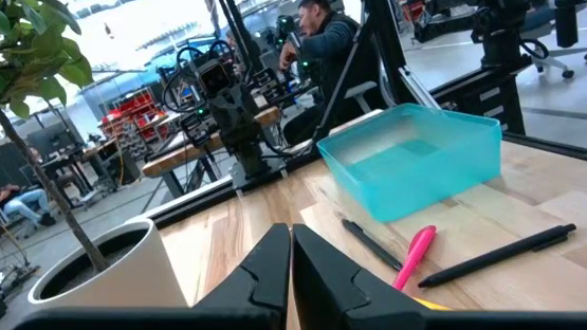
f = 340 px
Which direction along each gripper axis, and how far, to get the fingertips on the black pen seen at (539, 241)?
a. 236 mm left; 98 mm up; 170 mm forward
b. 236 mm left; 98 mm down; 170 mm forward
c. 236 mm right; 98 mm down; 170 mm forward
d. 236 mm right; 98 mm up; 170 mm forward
c. 236 mm right; 98 mm down; 170 mm forward
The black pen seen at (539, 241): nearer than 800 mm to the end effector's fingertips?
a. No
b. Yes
b. Yes
